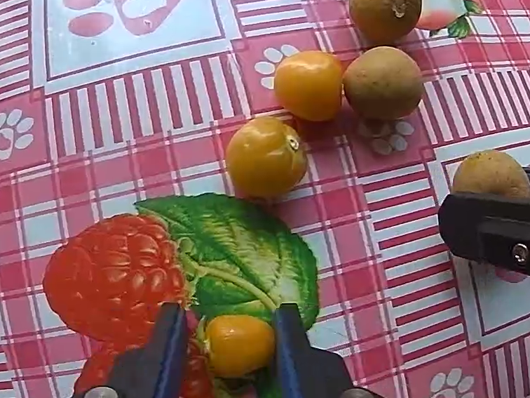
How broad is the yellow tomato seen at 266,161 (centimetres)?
2.2 centimetres

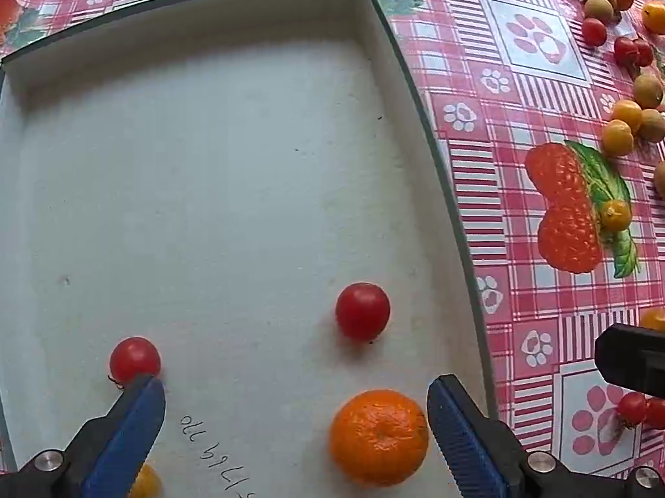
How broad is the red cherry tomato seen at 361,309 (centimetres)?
2.2 centimetres

